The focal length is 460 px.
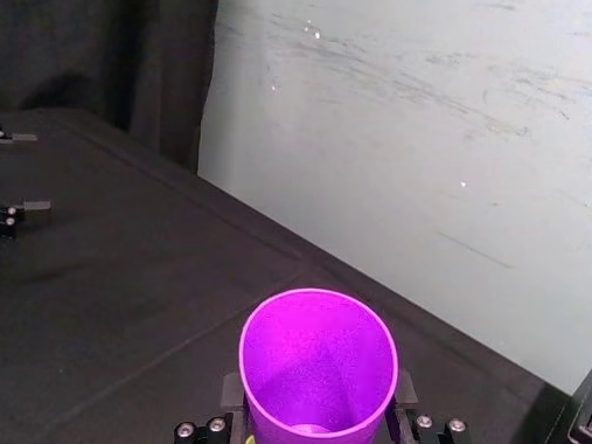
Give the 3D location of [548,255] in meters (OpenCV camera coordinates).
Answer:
(0.343, 0.046, 0.628)

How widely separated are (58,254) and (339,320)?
0.383 metres

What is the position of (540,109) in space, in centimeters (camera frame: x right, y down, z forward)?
(30.8, -14.2, 59.0)

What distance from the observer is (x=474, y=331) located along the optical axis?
0.732 m

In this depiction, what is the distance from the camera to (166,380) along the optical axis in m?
0.350

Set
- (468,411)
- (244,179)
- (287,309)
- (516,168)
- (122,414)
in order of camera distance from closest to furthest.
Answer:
(287,309) → (122,414) → (468,411) → (516,168) → (244,179)

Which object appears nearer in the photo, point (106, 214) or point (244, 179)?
point (106, 214)

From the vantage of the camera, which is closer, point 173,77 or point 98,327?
point 98,327

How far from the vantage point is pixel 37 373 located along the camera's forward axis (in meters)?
0.335

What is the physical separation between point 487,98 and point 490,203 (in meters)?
0.145

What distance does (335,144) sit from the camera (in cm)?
81.9

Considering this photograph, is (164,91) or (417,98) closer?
(417,98)

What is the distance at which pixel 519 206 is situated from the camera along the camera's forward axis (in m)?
0.637

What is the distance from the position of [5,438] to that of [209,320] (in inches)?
6.94

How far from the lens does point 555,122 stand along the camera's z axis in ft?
1.912

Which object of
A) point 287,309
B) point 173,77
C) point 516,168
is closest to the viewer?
point 287,309

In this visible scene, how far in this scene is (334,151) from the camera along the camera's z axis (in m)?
0.825

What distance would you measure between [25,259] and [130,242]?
0.337 feet

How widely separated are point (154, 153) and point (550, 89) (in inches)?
21.66

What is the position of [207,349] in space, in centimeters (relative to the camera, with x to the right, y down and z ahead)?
(-7.5, 10.8, 38.3)

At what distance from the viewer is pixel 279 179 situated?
36.88 inches

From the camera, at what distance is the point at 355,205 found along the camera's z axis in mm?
824

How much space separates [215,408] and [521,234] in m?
0.502
